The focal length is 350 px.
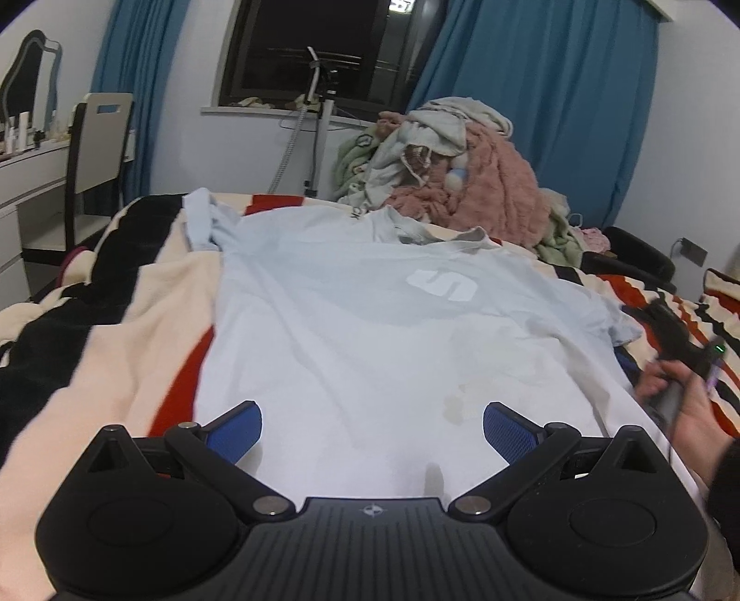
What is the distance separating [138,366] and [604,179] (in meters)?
2.298

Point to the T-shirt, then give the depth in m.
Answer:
(370, 324), 0.353 m

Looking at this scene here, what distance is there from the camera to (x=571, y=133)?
1472 mm

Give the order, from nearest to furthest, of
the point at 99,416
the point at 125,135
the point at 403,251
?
the point at 99,416, the point at 403,251, the point at 125,135

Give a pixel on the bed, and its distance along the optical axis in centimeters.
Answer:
(93, 333), 20.2 centimeters

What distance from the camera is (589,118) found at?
1.412m

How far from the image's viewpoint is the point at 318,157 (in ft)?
4.196

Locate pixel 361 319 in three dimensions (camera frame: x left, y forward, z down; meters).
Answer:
(0.013, 0.359, -0.004)

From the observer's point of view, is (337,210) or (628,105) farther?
(628,105)

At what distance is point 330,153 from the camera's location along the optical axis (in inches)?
58.01

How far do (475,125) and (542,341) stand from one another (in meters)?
1.069

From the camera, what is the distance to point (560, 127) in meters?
1.463

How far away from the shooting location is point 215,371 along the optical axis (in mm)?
228

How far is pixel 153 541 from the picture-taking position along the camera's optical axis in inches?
1.67

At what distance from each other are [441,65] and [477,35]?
275 mm

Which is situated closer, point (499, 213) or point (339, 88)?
point (499, 213)

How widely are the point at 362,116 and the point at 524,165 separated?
865 mm

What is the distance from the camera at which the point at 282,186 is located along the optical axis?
1463 millimetres

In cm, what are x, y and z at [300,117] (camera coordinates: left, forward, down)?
(30.3, 120.9, -84.2)
